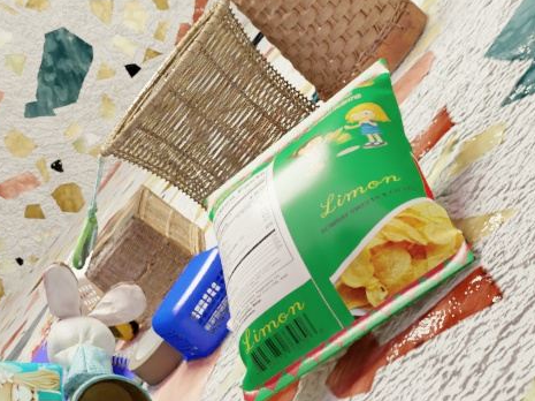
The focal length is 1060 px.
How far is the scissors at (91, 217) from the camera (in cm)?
131.8
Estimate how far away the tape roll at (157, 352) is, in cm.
117.9
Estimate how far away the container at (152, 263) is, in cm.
140.6
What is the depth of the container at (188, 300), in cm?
109.8
